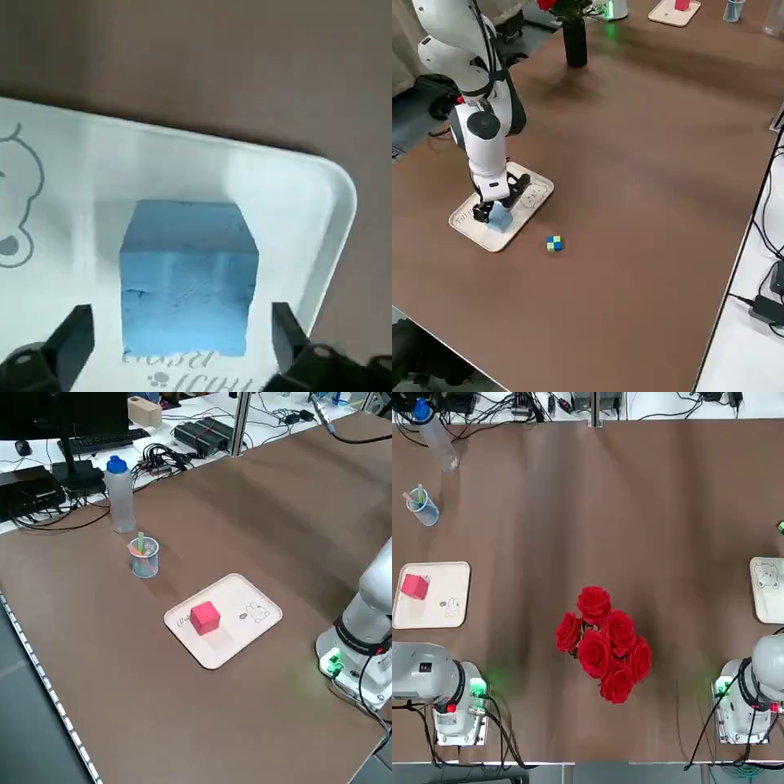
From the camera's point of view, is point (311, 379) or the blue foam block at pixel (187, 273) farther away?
blue foam block at pixel (187, 273)
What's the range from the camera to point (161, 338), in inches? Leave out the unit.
6.6
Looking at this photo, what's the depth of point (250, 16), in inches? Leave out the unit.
6.8
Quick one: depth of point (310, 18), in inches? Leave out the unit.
6.8
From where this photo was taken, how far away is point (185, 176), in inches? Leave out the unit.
8.1
